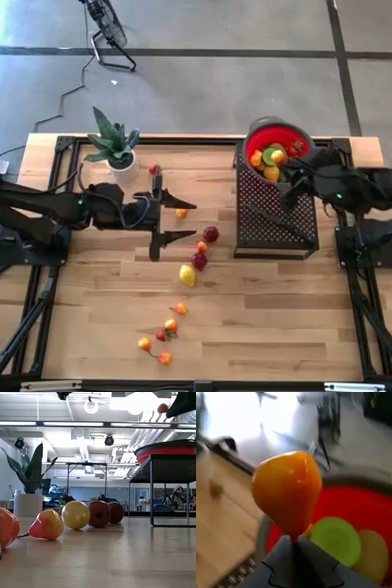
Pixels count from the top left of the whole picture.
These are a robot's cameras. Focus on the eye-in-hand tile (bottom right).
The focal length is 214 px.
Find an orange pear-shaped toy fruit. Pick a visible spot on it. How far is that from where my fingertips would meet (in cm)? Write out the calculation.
Where the fingertips would meet: pixel (295, 541), depth ≈ 10.9 cm
Orange pear-shaped toy fruit: pixel (287, 492), depth ≈ 7.7 cm
Ahead = object depth - fingertip depth = 7.7 - 10.9 = -3.2 cm
Right of the fingertips ≈ -0.6 cm
Down from the fingertips ≈ -2.3 cm
Distance = sqrt(ahead^2 + right^2 + down^2) = sqrt((-3.2)^2 + (-0.6)^2 + (-2.3)^2) = 4.0 cm
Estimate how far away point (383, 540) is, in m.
0.230
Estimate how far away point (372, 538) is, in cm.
22.9
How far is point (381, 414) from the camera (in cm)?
235.1
